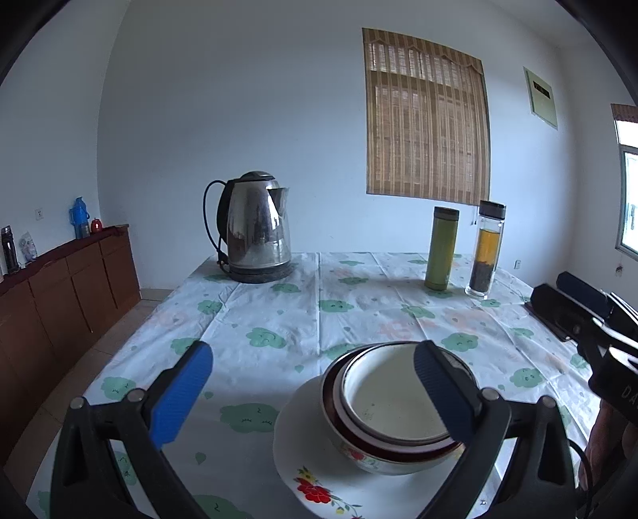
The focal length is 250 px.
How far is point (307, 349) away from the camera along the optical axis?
33.1 cm

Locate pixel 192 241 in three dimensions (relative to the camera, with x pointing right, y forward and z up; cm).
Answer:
(-99.4, 185.0, 26.3)

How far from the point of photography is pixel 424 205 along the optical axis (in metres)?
1.742

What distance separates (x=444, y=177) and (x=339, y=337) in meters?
1.887

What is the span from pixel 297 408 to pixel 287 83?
1948 millimetres

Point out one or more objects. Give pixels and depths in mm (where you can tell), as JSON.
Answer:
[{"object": "wooden sideboard", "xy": [60, 288]}, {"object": "steel kettle", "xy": [255, 228], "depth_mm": 530}, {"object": "glass tea bottle", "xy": [487, 250]}, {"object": "white flowered plate", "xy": [307, 463], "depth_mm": 140}, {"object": "green flask", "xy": [441, 248], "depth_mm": 480}]

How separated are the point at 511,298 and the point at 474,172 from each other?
1752 millimetres

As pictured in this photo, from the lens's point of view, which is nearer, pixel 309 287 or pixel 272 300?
pixel 272 300

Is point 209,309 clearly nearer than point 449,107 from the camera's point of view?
Yes

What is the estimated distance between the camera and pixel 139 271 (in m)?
1.962

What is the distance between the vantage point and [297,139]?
61.82 inches

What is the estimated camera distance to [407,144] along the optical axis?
160.2 cm

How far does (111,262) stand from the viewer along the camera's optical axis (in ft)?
5.200

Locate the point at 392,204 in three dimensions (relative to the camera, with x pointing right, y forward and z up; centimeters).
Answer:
(62.3, 174.4, 52.6)

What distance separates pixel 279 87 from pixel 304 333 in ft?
5.945

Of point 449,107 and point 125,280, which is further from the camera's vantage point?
point 125,280

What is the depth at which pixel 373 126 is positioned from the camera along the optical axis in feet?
5.153

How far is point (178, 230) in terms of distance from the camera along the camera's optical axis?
1.817m
